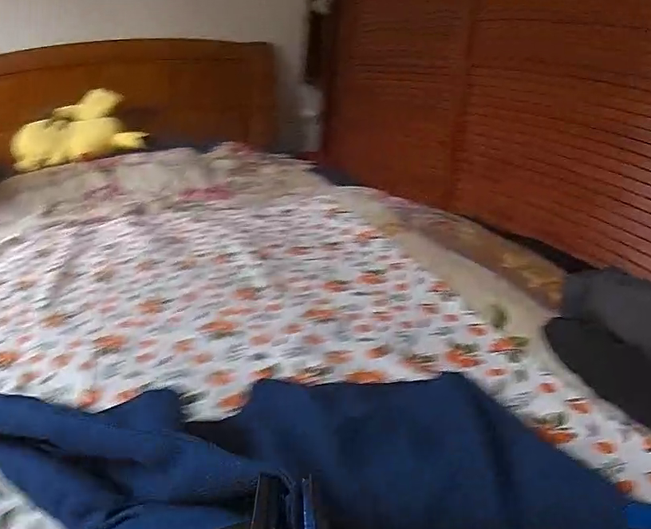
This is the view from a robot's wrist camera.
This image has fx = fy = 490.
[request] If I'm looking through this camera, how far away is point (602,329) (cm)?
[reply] Around 50.1 centimetres.
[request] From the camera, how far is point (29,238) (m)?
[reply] Depth: 0.936 metres.
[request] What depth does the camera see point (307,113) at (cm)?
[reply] Point (307,113) sits about 225.8 centimetres away.
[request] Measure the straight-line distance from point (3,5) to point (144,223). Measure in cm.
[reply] Around 141.9 centimetres, point to point.
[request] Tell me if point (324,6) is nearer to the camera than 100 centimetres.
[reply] no
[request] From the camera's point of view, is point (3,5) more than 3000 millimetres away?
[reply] no
